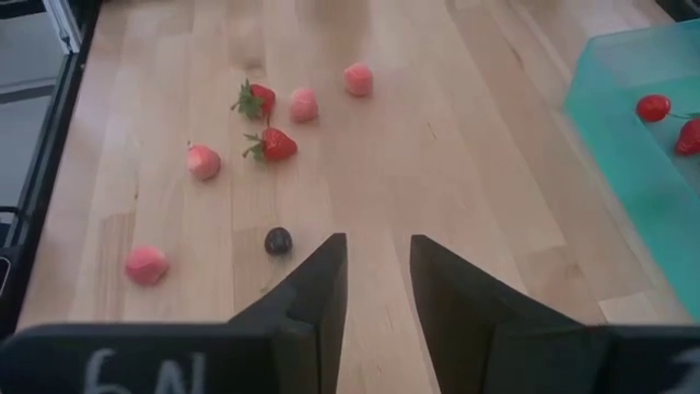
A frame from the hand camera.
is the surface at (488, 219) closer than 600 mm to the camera Yes
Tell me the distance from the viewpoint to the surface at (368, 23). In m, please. Close to 0.455 m.
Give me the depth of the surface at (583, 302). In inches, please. 10.7 in from the camera.
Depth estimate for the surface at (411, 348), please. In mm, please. 266 mm from the camera.
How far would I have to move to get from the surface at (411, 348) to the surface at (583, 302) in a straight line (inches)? Approximately 5.4 in.
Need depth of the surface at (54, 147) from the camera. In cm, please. About 39.1 cm from the camera.
